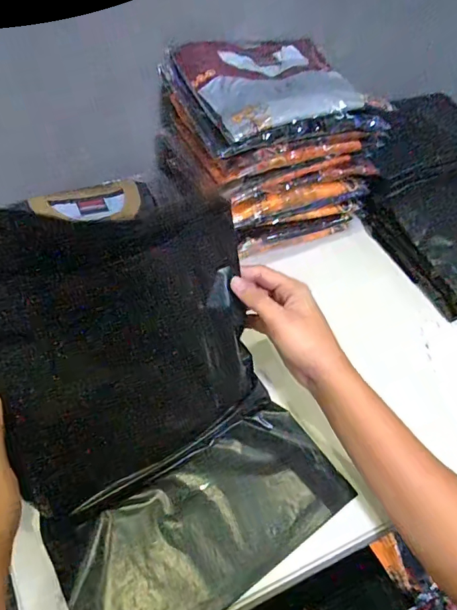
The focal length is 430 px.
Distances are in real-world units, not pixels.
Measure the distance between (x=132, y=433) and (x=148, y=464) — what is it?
3.6 cm

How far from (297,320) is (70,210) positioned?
37.3cm

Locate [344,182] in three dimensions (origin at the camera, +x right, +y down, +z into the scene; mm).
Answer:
(171, -182, 638)

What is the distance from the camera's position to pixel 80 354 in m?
0.454

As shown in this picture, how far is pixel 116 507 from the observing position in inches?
16.97

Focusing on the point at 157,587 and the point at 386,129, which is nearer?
the point at 157,587

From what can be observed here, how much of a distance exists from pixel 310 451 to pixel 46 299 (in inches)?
12.87

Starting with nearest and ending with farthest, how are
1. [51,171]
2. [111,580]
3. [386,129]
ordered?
[111,580], [386,129], [51,171]

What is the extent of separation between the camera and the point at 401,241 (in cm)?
64.3

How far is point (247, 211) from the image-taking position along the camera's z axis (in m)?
0.583

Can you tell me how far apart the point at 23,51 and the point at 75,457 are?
541 mm

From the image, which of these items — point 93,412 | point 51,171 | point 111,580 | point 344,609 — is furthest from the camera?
point 51,171

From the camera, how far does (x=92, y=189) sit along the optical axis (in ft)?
2.072

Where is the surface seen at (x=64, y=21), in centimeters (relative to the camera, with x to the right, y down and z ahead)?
(-22.7, -39.2, 59.8)

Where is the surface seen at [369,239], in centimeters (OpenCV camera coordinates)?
(22.4, -10.3, 68.4)

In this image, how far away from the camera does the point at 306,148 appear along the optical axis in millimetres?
558

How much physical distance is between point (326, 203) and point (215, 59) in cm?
25.2

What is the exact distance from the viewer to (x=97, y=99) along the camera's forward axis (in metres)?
0.648

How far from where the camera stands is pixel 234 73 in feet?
1.901

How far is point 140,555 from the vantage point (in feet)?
1.344

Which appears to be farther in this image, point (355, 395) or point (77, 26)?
point (77, 26)

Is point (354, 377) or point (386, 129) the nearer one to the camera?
point (354, 377)

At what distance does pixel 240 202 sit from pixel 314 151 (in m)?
0.118
